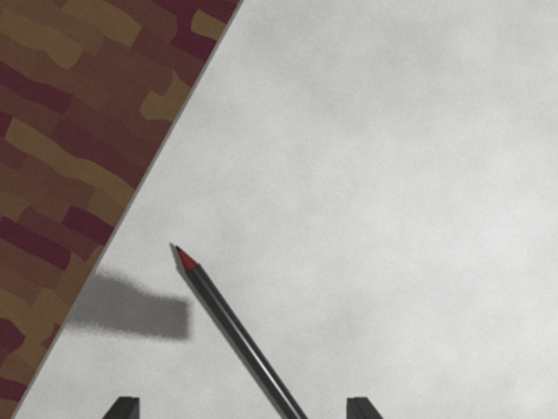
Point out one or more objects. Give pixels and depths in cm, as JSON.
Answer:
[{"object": "pen", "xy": [241, 337], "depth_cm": 19.4}]

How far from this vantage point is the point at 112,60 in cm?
92.3

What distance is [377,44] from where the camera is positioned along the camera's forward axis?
20.3 centimetres

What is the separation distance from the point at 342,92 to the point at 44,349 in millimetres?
1017

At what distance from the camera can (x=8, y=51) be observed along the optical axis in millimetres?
893

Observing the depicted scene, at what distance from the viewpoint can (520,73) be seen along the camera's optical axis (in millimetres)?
213

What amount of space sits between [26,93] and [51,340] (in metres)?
0.573

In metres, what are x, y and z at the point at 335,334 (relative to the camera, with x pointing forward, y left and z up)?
(0.209, -0.027, -0.062)

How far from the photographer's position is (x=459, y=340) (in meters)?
0.217

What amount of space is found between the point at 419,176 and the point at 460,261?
0.047 meters

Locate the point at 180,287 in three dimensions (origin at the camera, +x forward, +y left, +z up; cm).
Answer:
(19.8, 4.8, -3.8)

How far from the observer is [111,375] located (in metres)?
0.196

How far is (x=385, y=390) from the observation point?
0.214m

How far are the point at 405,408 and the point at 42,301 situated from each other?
95.4cm

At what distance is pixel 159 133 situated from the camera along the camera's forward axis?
945 mm
